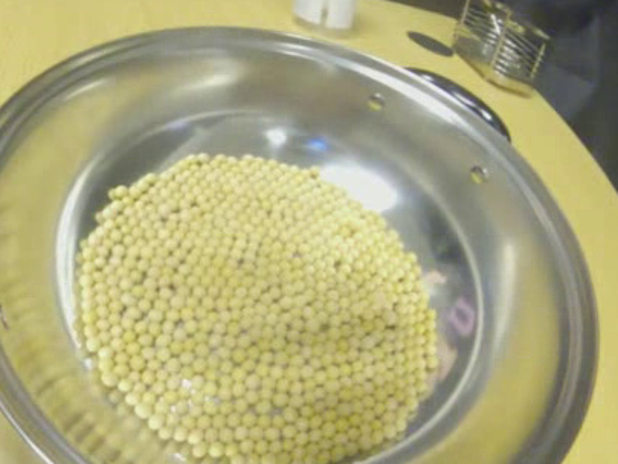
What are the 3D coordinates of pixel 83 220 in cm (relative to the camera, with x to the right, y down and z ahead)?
(-11.0, -0.8, 22.3)

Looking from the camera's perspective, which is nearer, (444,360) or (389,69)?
(444,360)

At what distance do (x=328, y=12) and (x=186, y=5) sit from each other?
0.145m

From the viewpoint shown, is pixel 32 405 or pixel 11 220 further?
pixel 11 220

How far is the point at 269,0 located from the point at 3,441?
0.551m

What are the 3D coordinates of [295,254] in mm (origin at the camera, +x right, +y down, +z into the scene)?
(-7, 13, 254)

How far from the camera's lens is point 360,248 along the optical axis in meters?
0.269

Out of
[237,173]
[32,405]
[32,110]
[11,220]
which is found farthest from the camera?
[237,173]

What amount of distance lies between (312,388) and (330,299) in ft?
0.168

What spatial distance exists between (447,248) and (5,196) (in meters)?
0.228

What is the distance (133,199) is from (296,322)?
109 mm

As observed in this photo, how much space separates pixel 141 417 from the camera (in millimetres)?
175

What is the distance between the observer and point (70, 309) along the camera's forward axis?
0.193 m

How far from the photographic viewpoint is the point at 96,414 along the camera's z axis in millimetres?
159

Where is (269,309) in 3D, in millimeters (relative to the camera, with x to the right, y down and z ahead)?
(-19, 41, 230)

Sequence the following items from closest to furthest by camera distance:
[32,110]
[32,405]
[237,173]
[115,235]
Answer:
[32,405] → [32,110] → [115,235] → [237,173]

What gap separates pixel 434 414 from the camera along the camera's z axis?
0.215 m

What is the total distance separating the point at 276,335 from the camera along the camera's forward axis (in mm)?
220

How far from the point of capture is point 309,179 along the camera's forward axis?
293mm

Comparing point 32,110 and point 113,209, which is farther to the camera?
point 113,209

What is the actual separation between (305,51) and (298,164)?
0.258 feet

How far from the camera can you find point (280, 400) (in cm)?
19.9

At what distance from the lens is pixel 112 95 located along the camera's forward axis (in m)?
0.242
